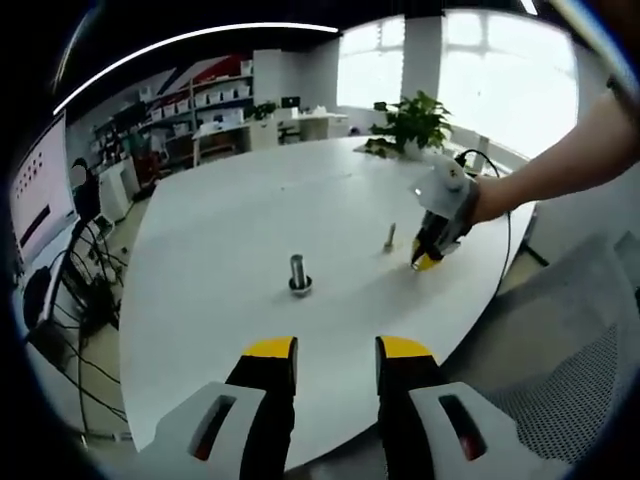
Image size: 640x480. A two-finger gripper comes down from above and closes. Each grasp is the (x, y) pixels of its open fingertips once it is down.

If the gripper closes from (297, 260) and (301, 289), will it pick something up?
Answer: Yes

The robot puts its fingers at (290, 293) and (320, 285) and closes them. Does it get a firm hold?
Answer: No

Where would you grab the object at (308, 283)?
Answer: [[285, 279], [312, 271]]

